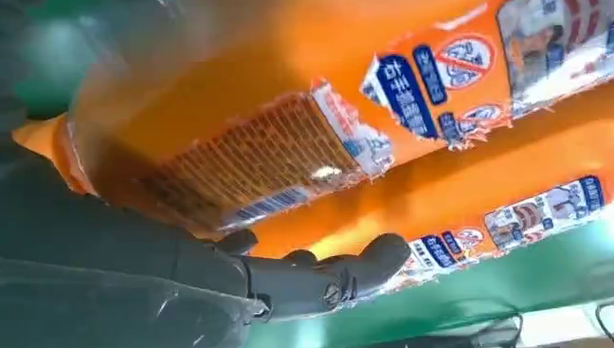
Is a bottle in the frame?
Yes
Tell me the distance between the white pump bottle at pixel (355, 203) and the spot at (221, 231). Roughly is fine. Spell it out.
Not in frame
